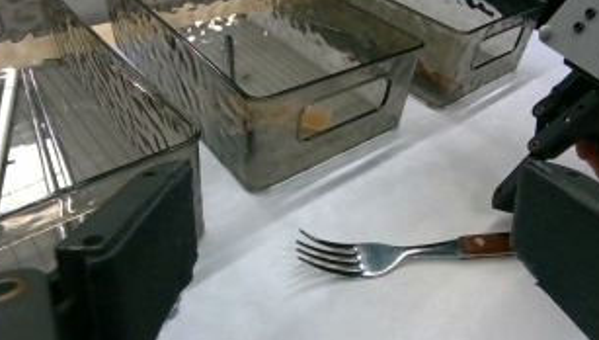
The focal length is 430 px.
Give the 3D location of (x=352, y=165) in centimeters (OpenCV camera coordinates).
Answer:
(4.0, -0.4, 31.6)

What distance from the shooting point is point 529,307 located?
23.6 cm

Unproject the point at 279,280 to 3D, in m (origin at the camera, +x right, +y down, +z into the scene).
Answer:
(-0.010, 0.061, 0.240)

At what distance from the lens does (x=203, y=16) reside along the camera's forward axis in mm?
469

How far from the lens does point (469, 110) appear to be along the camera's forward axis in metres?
0.383

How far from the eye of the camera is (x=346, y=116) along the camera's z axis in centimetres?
35.7

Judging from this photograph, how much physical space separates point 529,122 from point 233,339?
321mm

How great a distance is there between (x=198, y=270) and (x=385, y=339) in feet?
0.352

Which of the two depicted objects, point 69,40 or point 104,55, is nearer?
point 104,55

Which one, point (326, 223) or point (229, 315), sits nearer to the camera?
point (229, 315)

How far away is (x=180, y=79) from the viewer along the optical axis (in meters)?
0.310

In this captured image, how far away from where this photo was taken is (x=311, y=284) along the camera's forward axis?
0.785ft

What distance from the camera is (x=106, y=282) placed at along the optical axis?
0.065 metres

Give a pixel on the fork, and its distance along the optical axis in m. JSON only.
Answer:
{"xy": [377, 256], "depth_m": 0.254}

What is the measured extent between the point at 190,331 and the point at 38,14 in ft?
0.996

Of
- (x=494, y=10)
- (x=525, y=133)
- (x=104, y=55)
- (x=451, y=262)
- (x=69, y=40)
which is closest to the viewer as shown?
(x=451, y=262)

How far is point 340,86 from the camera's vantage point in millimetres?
269

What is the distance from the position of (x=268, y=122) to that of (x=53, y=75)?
0.761 feet
